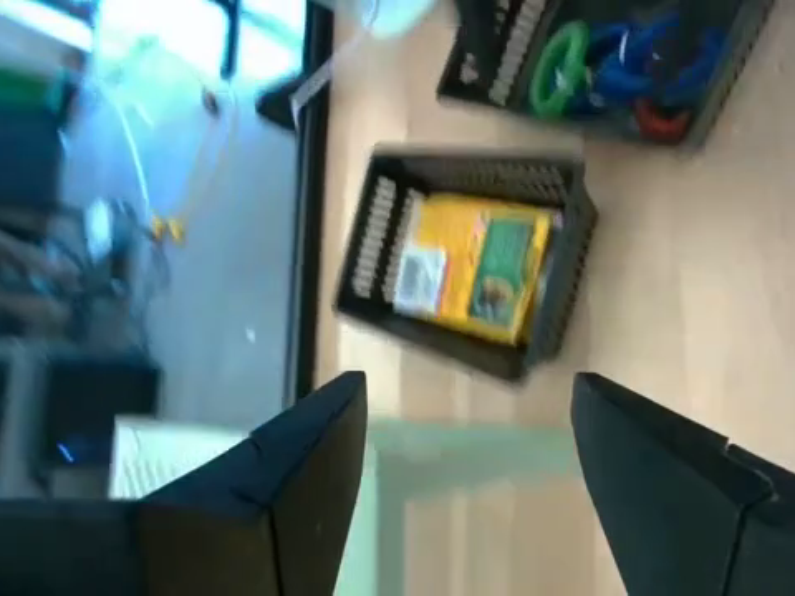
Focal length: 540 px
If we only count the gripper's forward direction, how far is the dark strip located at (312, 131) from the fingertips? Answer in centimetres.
40.8
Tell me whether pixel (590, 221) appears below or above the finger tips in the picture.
above
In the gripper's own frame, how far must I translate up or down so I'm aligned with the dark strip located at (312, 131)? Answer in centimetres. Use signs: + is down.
-3.6
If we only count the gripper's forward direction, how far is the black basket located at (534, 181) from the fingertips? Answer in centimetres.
19.1
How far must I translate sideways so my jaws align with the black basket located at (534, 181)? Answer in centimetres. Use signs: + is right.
+5.0
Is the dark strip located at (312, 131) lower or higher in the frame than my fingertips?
higher
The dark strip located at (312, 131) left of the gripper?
yes
